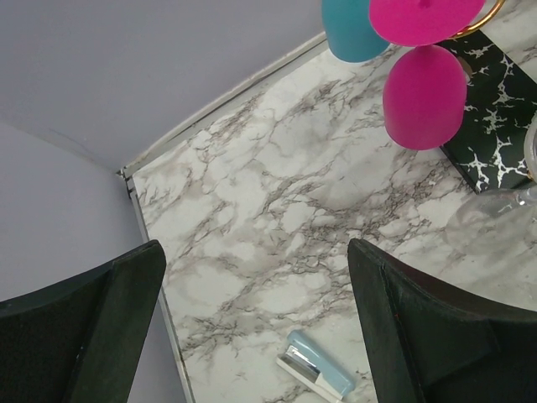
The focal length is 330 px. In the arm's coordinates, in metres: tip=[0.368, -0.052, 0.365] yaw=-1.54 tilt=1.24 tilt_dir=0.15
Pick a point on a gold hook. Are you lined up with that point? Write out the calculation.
Gold hook: at (489, 16)
Where the gripper would land, going straight down: (350, 297)
Error right in the picture ≈ 0.139 m
Error up in the picture ≈ 0.155 m
Picture right, in the arm's axes = (cos(yaw), sin(yaw)) = (cos(-1.54), sin(-1.54)) = (0.031, -1.000)
Picture up, in the arm's axes = (-sin(yaw), cos(yaw)) = (1.000, 0.031)
Move = error right × picture right + error up × picture up = 0.139 × (0.031, -1.000) + 0.155 × (1.000, 0.031) = (0.159, -0.134) m
New position = tip + move = (0.368, -0.052) + (0.159, -0.134) = (0.527, -0.186) m
Distance to move = √(0.159² + (-0.134)²) = 0.208 m
Lined up (within 0.02 m)? 0.208 ≥ 0.02, so no
